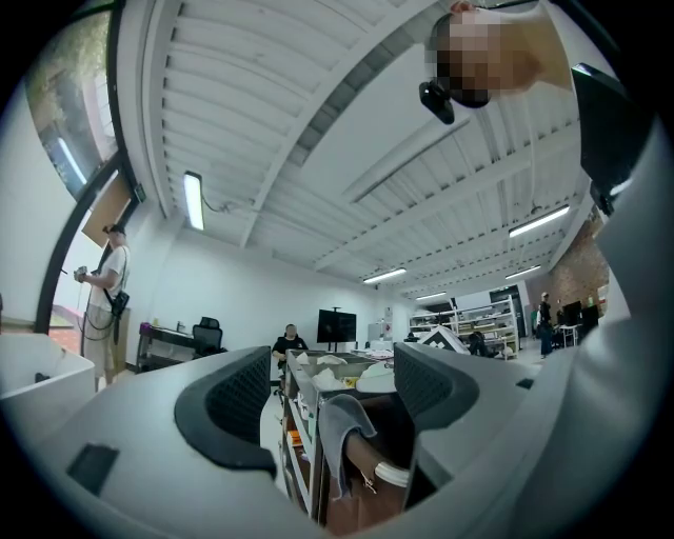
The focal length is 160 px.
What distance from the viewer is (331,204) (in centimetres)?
225.6

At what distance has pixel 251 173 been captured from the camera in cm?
171.0

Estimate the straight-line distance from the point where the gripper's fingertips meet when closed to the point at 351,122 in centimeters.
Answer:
141.4

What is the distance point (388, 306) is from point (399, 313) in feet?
1.642

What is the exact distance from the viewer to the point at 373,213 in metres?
2.379

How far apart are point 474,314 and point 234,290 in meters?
6.379

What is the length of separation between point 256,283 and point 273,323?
940 mm

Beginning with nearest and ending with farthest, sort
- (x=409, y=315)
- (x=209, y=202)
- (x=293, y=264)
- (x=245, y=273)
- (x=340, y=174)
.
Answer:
(x=340, y=174), (x=209, y=202), (x=245, y=273), (x=293, y=264), (x=409, y=315)

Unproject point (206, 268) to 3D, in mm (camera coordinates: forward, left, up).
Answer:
(2615, 2515, -16)

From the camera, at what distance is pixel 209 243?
8.970 feet

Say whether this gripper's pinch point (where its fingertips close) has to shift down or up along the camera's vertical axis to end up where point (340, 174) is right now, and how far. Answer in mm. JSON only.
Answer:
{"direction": "up", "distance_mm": 953}

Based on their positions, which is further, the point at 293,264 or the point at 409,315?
the point at 409,315

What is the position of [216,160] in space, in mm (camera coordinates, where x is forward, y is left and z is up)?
(1461, 1469, 1333)

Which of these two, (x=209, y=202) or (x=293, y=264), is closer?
(x=209, y=202)

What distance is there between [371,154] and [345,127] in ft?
1.013

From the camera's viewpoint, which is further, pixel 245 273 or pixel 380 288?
pixel 380 288

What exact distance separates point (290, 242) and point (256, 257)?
2.827 ft

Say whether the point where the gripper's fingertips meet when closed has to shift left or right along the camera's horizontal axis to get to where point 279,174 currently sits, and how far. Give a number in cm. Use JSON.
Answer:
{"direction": "left", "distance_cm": 70.6}

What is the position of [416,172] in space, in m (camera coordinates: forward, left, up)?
(1.617, -0.972, 1.157)

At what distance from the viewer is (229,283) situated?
283.9 cm

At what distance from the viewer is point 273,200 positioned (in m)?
2.179

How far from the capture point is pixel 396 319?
5.034 meters

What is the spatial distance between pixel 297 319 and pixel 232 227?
95.71 inches

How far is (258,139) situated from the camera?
1.312m

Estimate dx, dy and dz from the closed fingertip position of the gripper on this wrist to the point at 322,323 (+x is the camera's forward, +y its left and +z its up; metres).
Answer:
(3.260, 0.288, -1.170)

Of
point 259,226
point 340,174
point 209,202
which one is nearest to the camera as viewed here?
point 340,174

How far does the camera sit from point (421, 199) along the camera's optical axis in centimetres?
201.0
